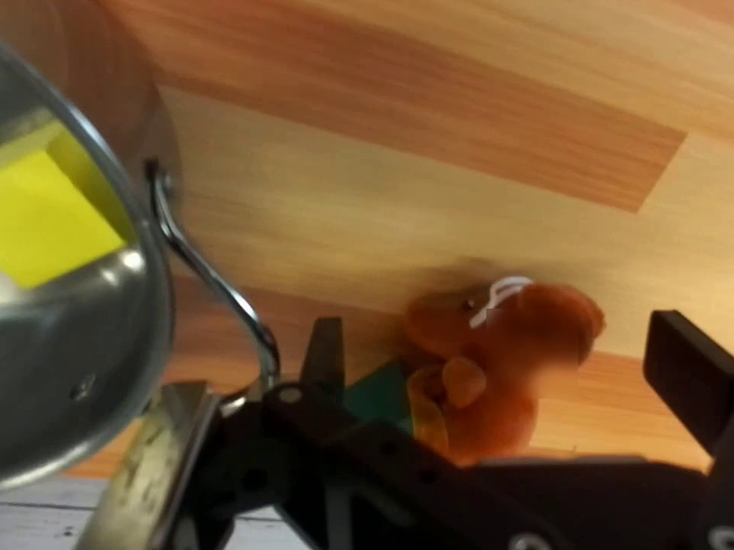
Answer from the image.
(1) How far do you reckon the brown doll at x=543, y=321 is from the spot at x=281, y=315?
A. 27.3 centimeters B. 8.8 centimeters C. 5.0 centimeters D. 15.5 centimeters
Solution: B.
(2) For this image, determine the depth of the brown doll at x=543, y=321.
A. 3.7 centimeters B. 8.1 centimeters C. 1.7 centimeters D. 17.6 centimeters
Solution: D.
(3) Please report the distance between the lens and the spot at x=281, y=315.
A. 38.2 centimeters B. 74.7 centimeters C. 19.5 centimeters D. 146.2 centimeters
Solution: C.
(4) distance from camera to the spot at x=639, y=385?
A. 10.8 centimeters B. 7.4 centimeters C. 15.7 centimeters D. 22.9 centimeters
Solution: D.
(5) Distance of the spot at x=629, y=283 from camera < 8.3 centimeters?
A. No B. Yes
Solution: A.
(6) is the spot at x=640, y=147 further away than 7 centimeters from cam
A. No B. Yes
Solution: B.
